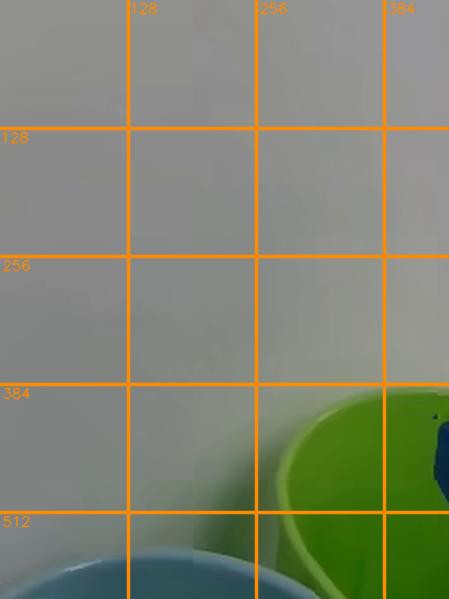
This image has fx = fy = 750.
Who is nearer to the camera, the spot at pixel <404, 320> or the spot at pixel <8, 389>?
the spot at pixel <8, 389>

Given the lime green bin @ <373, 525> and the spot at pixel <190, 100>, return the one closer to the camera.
the spot at pixel <190, 100>

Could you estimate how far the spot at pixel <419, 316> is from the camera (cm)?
42.7 cm

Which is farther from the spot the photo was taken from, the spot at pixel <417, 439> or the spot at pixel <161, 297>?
the spot at pixel <417, 439>

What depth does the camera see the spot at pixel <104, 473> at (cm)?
28.1 cm

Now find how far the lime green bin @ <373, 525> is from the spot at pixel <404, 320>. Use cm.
10.6 cm

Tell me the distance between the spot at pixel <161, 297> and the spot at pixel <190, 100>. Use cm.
7.0 cm

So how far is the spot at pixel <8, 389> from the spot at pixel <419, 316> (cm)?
26.2 cm

